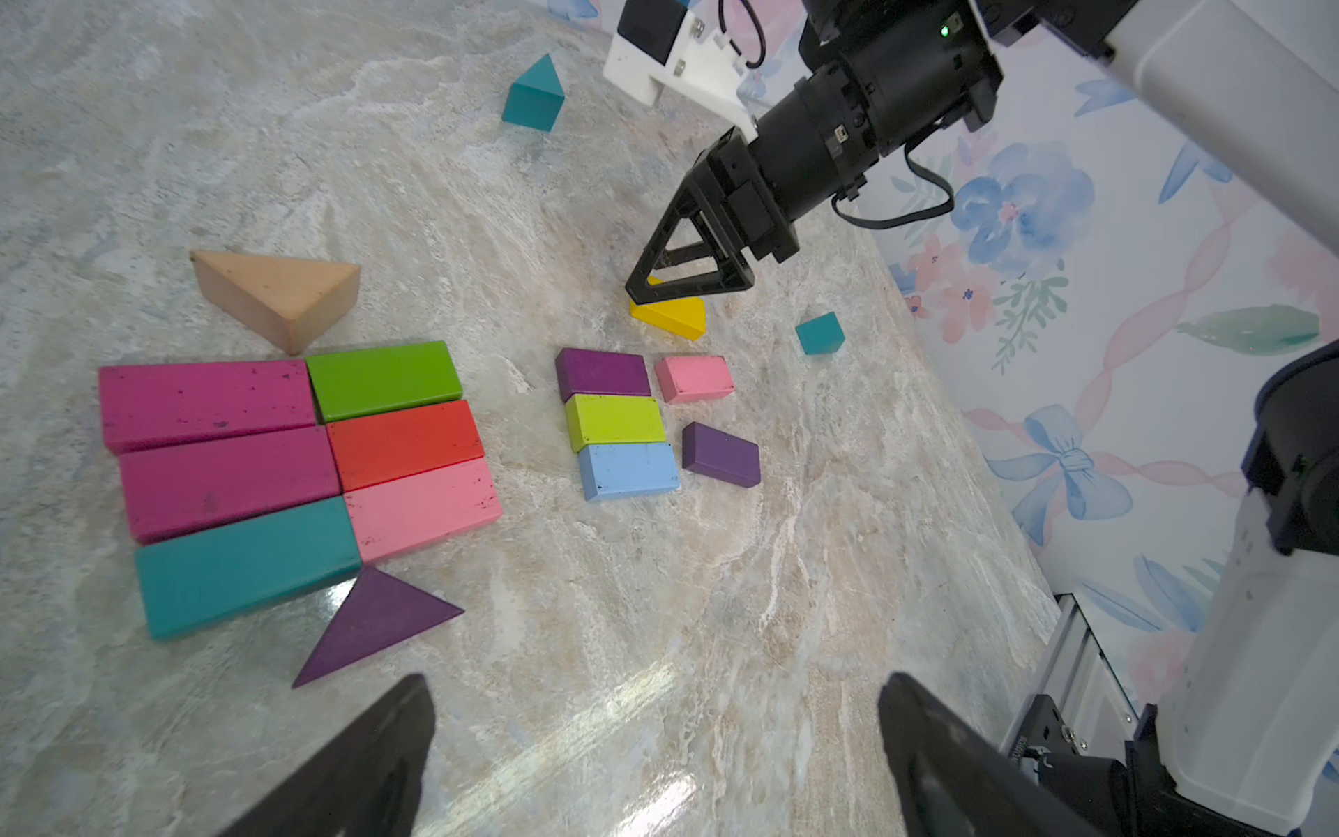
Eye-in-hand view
Prompt: The small teal block or the pink brick near (694, 377): which one is farther away from the camera? Reply in plain English.
Response: Of the small teal block and the pink brick near (694, 377), the one with the larger depth is the small teal block.

Prompt: Ignore everything else; how wide is the tan prism near (280, 293)? Reply in plain English.
Response: The tan prism near (280, 293) measures 34 mm across.

Prompt: Okay, the tan prism near (280, 293) versus the loose purple brick near (720, 452): which one's closer to the camera? Reply in plain English.
Response: In this photo, of the tan prism near (280, 293) and the loose purple brick near (720, 452), the one closer to the camera is the tan prism.

Prompt: Depth comparison between the purple prism near (370, 623) and the teal prism near (534, 98): which is farther? Reply in plain English.
Response: Seen from the camera, of the purple prism near (370, 623) and the teal prism near (534, 98) the further one is the teal prism.

